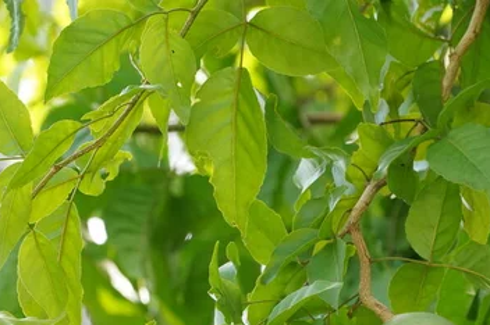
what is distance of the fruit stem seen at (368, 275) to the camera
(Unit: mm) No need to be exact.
1112 mm.

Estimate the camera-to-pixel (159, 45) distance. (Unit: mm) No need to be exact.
1095 mm.

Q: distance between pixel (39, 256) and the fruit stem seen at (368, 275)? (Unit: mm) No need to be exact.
229 mm.

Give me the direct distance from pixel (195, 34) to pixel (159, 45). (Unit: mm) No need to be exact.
50 mm.

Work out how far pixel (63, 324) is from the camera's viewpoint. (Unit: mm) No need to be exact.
1189 mm.

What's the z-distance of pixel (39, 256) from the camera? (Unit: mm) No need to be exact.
1155 mm.

